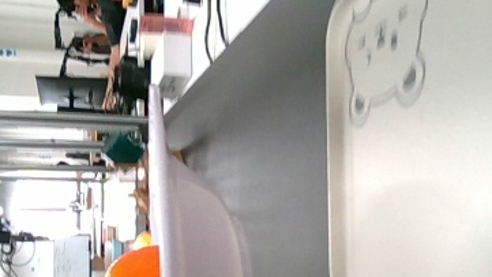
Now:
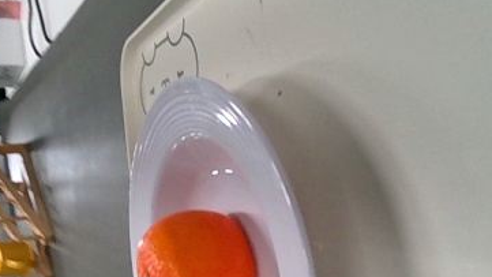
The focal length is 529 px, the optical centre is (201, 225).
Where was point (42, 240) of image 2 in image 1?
hidden
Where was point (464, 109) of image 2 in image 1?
out of view
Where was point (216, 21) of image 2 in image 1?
out of view
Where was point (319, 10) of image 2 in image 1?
out of view
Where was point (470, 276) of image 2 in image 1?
out of view
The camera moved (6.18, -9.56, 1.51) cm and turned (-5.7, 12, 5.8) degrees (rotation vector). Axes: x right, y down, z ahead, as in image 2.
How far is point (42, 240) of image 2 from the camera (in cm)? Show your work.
In image 1: hidden, so can't triangulate
Depth by eye: about 99.5 cm
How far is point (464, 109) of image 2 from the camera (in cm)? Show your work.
In image 1: out of view, so can't triangulate
Depth by eye: about 17.2 cm
